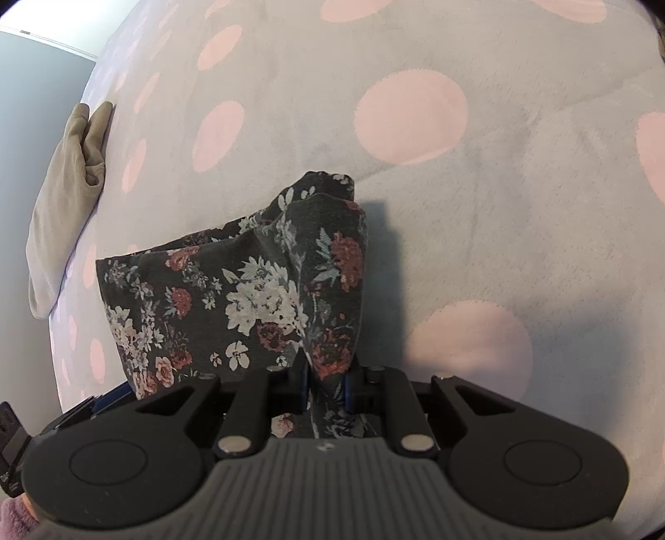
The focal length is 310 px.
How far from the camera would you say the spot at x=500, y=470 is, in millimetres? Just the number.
43
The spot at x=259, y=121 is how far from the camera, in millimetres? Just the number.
236
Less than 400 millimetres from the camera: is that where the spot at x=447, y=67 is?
Yes
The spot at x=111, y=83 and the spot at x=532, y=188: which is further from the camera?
spot at x=111, y=83
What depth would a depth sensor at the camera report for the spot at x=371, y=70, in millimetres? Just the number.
186
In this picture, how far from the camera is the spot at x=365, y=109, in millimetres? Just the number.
186
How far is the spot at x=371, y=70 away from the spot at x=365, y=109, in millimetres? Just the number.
36
